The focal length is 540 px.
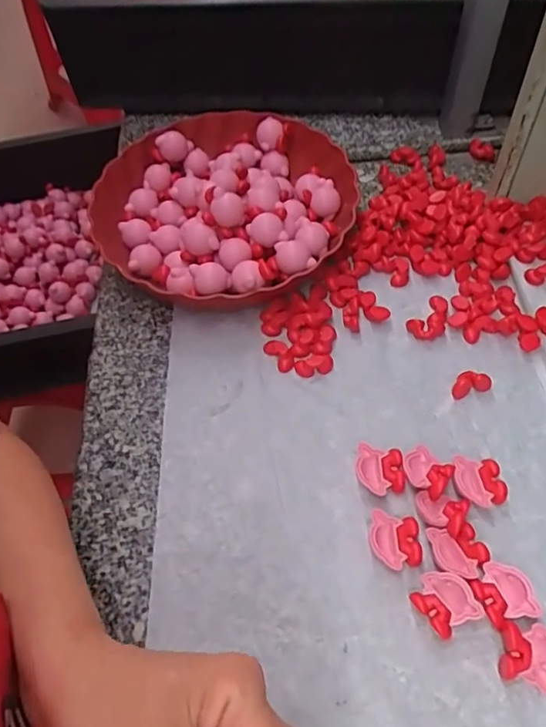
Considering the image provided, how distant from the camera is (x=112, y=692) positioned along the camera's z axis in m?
0.201

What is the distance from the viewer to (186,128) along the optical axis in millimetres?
569

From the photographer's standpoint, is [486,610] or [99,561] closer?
[486,610]

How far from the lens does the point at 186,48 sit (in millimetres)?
567

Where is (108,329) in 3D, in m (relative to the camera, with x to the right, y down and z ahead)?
(-0.147, -0.030, 0.479)

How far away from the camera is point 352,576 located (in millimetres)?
356

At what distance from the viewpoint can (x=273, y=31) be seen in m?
0.539

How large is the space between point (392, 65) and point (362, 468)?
469 mm

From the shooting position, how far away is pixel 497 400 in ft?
1.380

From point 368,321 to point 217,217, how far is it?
0.527 feet

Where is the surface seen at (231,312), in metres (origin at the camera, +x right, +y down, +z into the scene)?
(-0.037, -0.045, 0.480)

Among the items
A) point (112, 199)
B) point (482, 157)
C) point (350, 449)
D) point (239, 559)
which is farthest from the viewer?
point (482, 157)

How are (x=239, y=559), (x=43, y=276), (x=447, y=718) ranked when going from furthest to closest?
(x=43, y=276), (x=239, y=559), (x=447, y=718)

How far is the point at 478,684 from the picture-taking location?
321 mm

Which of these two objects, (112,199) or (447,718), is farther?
(112,199)

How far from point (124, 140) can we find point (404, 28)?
1.093 ft

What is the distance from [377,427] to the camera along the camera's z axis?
1.351ft

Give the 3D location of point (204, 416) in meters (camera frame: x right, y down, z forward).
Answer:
(-0.054, 0.042, 0.425)

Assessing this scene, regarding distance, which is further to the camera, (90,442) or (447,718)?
(90,442)

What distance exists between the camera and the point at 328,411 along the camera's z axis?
42.1 centimetres

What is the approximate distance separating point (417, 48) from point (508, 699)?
1.952ft

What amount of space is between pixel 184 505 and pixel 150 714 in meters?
0.200

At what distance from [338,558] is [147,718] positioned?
192mm
